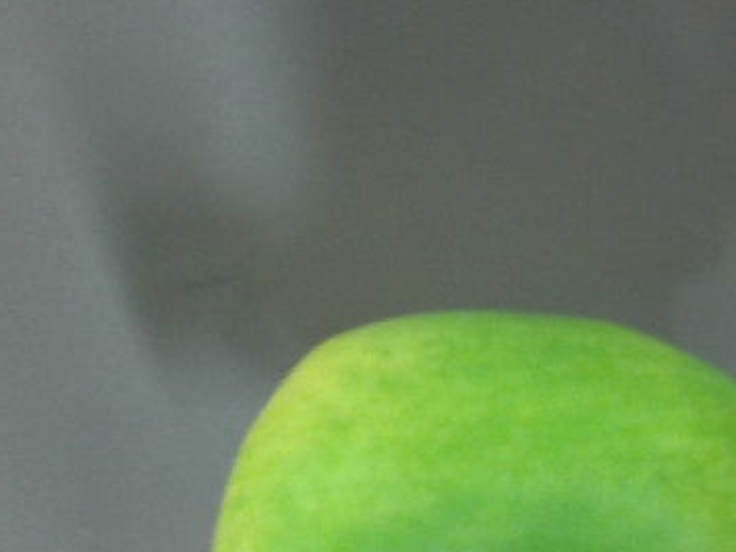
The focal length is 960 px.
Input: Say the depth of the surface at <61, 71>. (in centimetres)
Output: About 19.0 cm from the camera.
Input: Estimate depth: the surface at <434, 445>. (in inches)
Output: I'd estimate 5.9 in.
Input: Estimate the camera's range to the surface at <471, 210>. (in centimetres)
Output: Approximately 19.6 cm.
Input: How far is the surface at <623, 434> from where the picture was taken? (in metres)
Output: It's 0.150 m away.
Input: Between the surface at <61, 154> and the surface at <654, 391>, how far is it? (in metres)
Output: Straight line: 0.123 m.
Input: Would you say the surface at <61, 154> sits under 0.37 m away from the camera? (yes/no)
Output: yes
